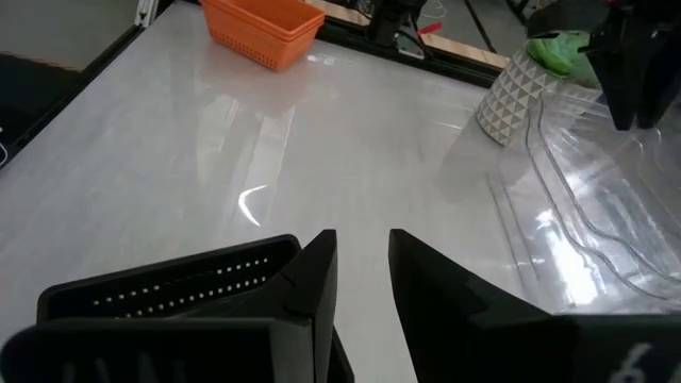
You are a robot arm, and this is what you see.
### distance from camera to the spot at (x=188, y=28)? No need to be exact. Use a full sentence.
The spot at (x=188, y=28) is at a depth of 53 cm.

### Need depth of the spot at (x=253, y=260) from the camera. No need to be exact. Use a full sentence.
In this image, the depth of the spot at (x=253, y=260) is roughly 25 cm.

### Please report the distance between the lens and the spot at (x=239, y=40). No need to be exact. Use a full sentence.
The depth at the spot at (x=239, y=40) is 49 cm.

### How far off is the spot at (x=259, y=61) from whoever took this picture? No need to be exact. Use a full sentence.
The distance from the camera to the spot at (x=259, y=61) is 50 cm.

### Which is closest to the camera between the spot at (x=425, y=170) and the spot at (x=186, y=245)? Use a full sentence.
Of the spot at (x=425, y=170) and the spot at (x=186, y=245), nearest the camera position is the spot at (x=186, y=245).

### Check: the spot at (x=71, y=117) nearer than 20 cm to camera? (yes/no)
No

